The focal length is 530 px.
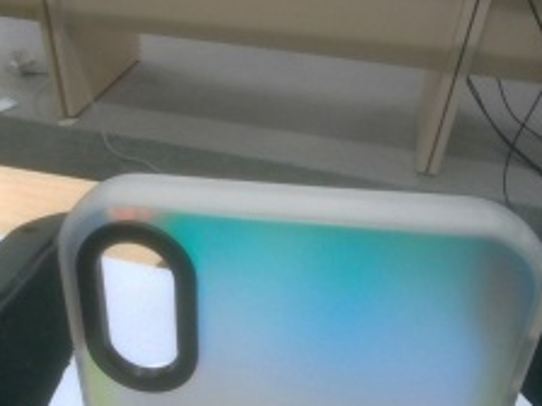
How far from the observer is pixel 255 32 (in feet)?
4.897

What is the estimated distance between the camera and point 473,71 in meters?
1.438

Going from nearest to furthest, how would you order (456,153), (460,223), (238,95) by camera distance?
(460,223) → (456,153) → (238,95)

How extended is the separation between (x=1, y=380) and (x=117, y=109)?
1.872 metres

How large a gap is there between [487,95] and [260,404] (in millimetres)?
2078

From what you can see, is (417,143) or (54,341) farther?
(417,143)

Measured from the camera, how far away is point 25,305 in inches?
2.90

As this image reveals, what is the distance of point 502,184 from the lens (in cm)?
164.2

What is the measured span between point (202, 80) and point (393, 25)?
34.40 inches

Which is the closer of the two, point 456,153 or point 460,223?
point 460,223

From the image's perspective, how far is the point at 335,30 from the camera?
1.453 metres

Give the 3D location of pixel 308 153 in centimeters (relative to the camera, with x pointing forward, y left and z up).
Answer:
(170.2, -11.6, 15.8)

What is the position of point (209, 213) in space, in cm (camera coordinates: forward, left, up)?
(6.9, 0.8, -0.1)

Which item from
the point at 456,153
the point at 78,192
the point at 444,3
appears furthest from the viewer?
the point at 456,153

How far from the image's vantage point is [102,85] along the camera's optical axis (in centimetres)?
189.4

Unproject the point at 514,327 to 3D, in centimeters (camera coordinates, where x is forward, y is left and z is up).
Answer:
(7.4, -3.3, -1.7)

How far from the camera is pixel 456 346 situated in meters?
0.076

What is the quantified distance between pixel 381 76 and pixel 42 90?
53.33 inches

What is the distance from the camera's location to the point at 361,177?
162.0 cm

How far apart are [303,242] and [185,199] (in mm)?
17

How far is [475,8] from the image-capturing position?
4.392 feet

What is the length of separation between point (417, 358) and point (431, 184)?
1.606 meters

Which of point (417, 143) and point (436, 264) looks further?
point (417, 143)
